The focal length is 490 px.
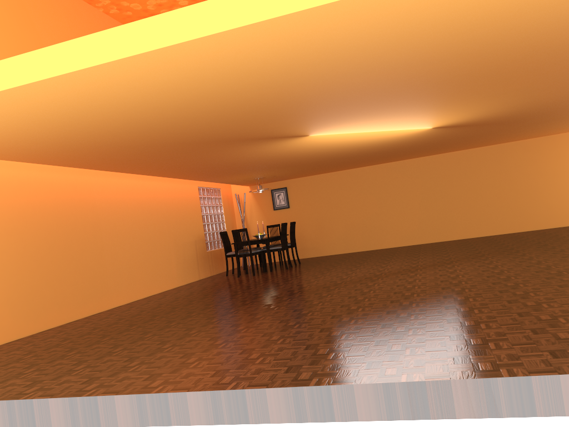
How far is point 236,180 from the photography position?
30.6 feet

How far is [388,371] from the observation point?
2.32 meters

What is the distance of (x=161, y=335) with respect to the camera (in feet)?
13.3

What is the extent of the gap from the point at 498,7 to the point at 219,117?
2.27 m

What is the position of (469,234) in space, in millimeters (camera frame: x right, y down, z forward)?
(3593, 405, 9583)

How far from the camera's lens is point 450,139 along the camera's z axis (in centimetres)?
764

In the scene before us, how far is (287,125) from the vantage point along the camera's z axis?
4.83 m

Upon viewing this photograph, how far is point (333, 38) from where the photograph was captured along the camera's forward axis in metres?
2.66

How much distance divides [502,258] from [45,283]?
17.2 feet

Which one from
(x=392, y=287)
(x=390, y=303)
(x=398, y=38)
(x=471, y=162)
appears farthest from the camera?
(x=471, y=162)

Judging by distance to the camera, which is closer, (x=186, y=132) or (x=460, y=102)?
(x=186, y=132)

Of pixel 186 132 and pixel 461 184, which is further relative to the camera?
pixel 461 184

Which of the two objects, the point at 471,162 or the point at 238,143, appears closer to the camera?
the point at 238,143

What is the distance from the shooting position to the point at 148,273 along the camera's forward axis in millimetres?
7335

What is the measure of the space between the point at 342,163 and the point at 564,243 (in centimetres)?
379

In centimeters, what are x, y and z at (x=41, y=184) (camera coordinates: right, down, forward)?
(-273, -33, 554)

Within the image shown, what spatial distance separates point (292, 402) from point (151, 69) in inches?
75.0

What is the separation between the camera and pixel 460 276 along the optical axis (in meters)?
4.95

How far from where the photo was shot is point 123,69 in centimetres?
268

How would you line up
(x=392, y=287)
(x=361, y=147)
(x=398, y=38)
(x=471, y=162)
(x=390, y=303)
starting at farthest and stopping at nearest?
(x=471, y=162), (x=361, y=147), (x=392, y=287), (x=390, y=303), (x=398, y=38)

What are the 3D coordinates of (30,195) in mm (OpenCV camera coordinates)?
(-2764, -190, 5357)

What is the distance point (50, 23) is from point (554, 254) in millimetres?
6576

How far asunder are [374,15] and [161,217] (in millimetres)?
6077
